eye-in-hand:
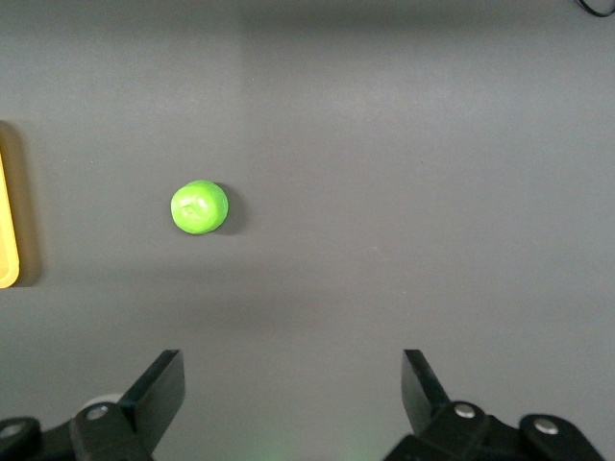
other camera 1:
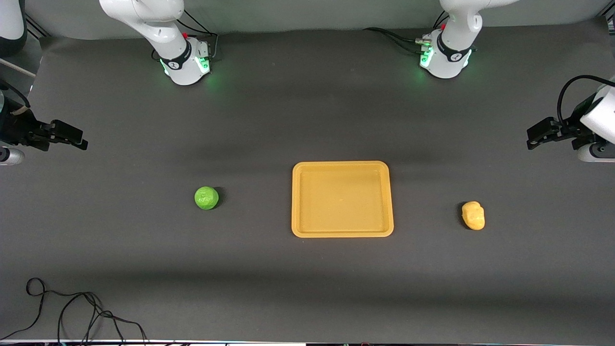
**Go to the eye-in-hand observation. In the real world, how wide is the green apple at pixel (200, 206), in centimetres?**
7.9

